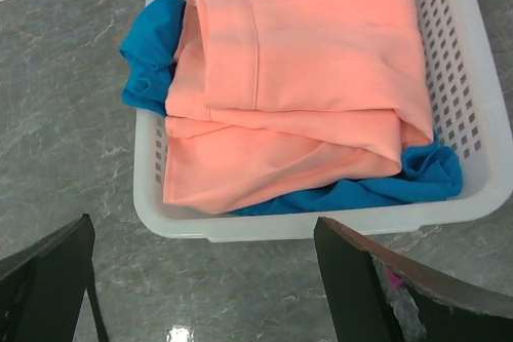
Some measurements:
By how much should the gripper move forward to bring its tips level with the basket at x=471, y=121?
12.4 cm.
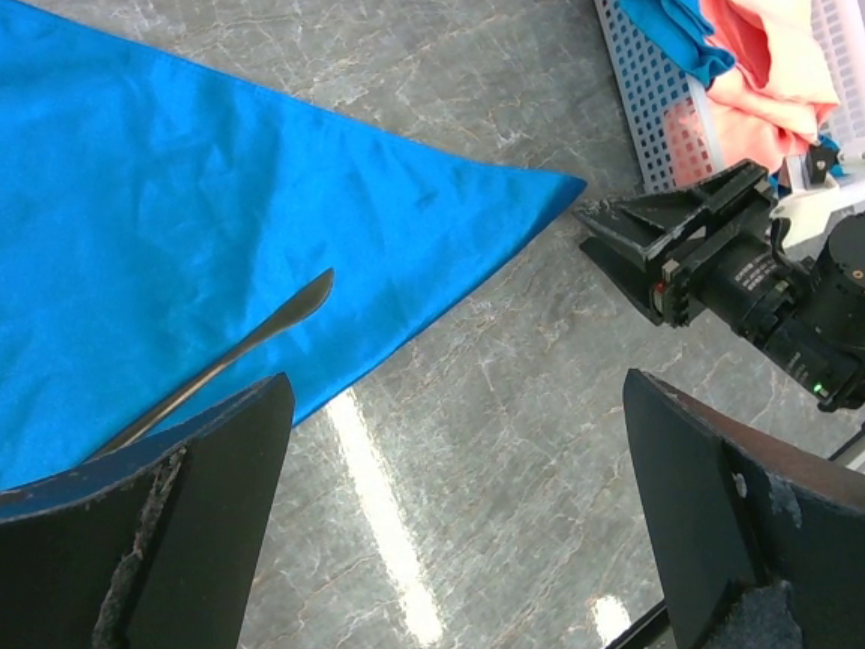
By how much should the gripper move forward to bring its tips level with the basket at x=666, y=104?
34.2 cm.
